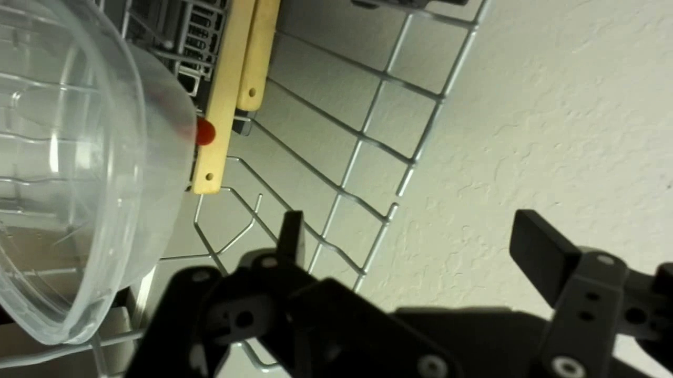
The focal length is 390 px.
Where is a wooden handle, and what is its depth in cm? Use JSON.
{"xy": [208, 169], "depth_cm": 33.7}
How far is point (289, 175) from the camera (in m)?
0.501
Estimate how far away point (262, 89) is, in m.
0.331
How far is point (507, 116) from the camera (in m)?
0.325
